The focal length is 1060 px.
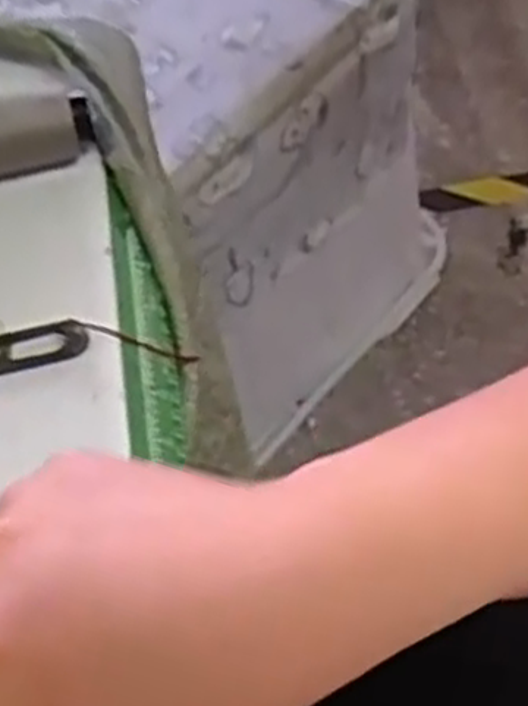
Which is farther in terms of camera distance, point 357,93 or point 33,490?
point 357,93

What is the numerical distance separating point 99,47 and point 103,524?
16.77 inches

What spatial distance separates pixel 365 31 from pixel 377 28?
19mm

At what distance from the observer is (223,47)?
107.1 cm

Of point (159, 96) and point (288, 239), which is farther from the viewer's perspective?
point (288, 239)

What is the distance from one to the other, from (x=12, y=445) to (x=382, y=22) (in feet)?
2.57

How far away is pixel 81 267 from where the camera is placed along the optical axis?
54.5 centimetres

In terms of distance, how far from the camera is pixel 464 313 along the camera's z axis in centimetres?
148.3

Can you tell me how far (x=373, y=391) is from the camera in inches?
54.31

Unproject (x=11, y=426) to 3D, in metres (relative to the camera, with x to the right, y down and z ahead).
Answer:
(-0.115, 0.034, 0.493)

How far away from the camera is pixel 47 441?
49.2 centimetres

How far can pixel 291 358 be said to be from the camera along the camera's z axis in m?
1.31

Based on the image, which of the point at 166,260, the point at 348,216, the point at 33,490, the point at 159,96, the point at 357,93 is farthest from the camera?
the point at 348,216

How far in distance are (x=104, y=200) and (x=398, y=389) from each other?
870 mm

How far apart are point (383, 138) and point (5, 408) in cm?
83.6

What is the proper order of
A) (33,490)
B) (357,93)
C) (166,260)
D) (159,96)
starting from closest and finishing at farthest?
(33,490), (166,260), (159,96), (357,93)

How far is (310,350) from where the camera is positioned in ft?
4.37

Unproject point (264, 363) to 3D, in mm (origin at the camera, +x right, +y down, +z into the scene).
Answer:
(2, 13, 1279)

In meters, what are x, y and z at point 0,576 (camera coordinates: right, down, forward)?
(-0.058, 0.050, 0.238)

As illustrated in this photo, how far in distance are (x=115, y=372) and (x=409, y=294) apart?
101.9cm

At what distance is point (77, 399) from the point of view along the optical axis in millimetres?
499

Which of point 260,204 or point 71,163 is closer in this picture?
point 71,163

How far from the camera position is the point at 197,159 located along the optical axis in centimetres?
99.0
